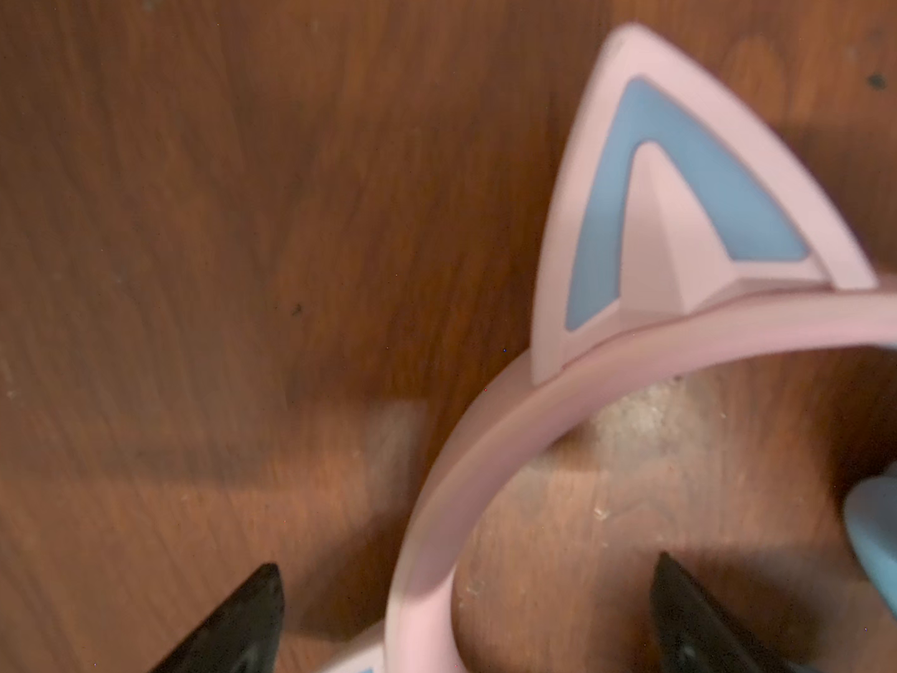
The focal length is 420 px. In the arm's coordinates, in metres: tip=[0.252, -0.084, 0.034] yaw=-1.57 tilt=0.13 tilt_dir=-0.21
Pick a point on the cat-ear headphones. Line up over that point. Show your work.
Cat-ear headphones: at (701, 265)
Going straight down, the gripper lands at: (463, 504)
Error right in the picture ≈ 0.039 m
Error up in the picture ≈ 0.067 m
Picture right, in the arm's axes = (cos(yaw), sin(yaw)) = (cos(-1.57), sin(-1.57)) = (0.001, -1.000)
Picture up, in the arm's axes = (-sin(yaw), cos(yaw)) = (1.000, 0.001)
Move = error right × picture right + error up × picture up = 0.039 × (0.001, -1.000) + 0.067 × (1.000, 0.001) = (0.067, -0.039) m
Goal = tip + move = (0.252, -0.084) + (0.067, -0.039) = (0.319, -0.123) m
Length of the move = √(0.067² + (-0.039)²) = 0.078 m
Lined up to begin with (within 0.02 m)? 0.078 ≥ 0.02, so no
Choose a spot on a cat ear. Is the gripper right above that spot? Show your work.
Cat ear: at (693, 218)
Going straight down, the gripper lands at: (463, 504)
Error right in the picture ≈ 0.038 m
Error up in the picture ≈ 0.073 m
Picture right, in the arm's axes = (cos(yaw), sin(yaw)) = (cos(-1.57), sin(-1.57)) = (0.001, -1.000)
Picture up, in the arm's axes = (-sin(yaw), cos(yaw)) = (1.000, 0.001)
Move = error right × picture right + error up × picture up = 0.038 × (0.001, -1.000) + 0.073 × (1.000, 0.001) = (0.073, -0.038) m
Goal = tip + move = (0.252, -0.084) + (0.073, -0.038) = (0.325, -0.122) m
Length of the move = √(0.073² + (-0.038)²) = 0.082 m
Lined up (within 0.02 m)? 0.082 ≥ 0.02, so no
